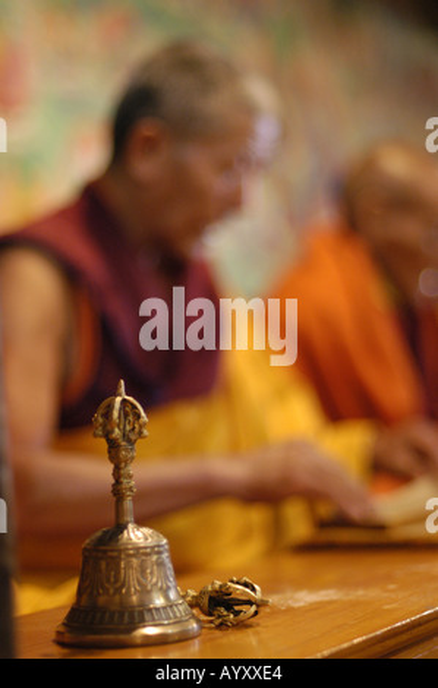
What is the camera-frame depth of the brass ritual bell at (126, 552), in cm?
126.9
